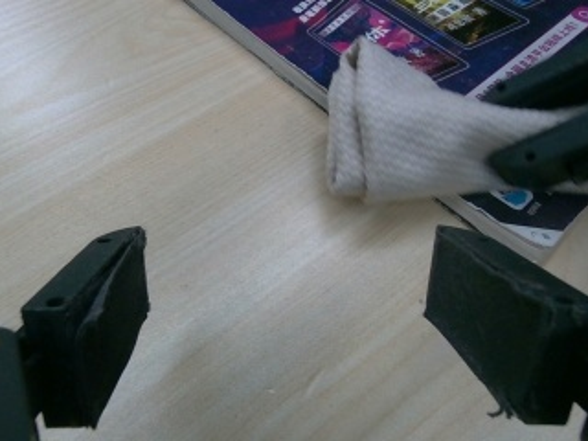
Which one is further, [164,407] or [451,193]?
[451,193]

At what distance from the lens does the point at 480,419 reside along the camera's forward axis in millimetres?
119

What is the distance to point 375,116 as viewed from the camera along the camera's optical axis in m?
0.130

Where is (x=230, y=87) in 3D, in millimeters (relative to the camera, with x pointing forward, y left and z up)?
(178, 29, 60)

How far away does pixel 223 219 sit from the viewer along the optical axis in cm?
14.4

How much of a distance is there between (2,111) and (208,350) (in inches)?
5.48

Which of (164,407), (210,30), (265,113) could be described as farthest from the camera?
(210,30)

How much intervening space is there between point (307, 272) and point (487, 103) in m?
0.087

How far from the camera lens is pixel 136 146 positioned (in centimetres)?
15.7

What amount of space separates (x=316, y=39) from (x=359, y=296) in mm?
122

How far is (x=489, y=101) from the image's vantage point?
0.145 meters

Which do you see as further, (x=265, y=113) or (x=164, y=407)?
(x=265, y=113)

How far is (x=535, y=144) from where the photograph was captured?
0.431ft

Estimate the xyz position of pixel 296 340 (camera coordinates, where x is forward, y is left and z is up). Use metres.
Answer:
(0.125, -0.001, -0.037)

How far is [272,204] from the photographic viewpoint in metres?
0.149

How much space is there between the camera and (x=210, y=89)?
17.6 centimetres

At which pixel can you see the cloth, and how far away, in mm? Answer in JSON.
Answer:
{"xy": [410, 138], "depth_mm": 131}

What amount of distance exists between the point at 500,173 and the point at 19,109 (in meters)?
0.192
